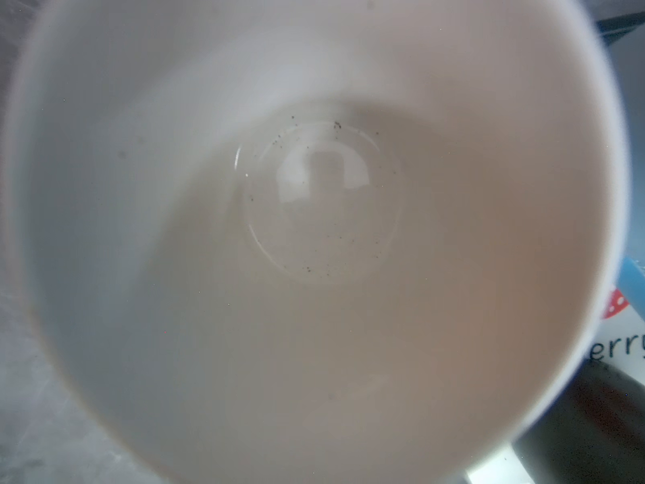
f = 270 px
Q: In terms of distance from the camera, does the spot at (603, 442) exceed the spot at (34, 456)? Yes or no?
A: No
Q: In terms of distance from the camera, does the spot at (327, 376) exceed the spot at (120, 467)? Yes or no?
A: No
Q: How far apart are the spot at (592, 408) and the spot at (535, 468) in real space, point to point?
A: roughly 0.045 m
